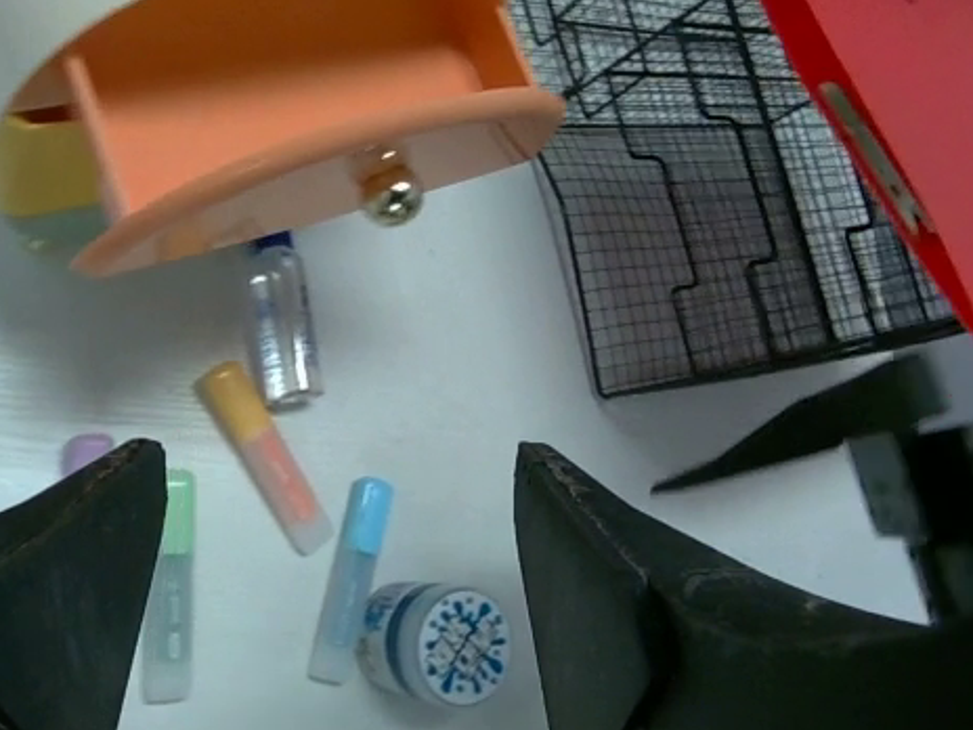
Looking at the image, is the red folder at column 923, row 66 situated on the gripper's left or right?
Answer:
right
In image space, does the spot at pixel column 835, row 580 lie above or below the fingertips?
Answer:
below
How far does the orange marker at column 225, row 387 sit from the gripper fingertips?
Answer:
12.7 in
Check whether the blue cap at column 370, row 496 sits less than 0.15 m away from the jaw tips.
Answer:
no
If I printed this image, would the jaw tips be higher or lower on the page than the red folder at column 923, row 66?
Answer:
lower
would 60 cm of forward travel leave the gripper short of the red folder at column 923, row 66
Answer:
no
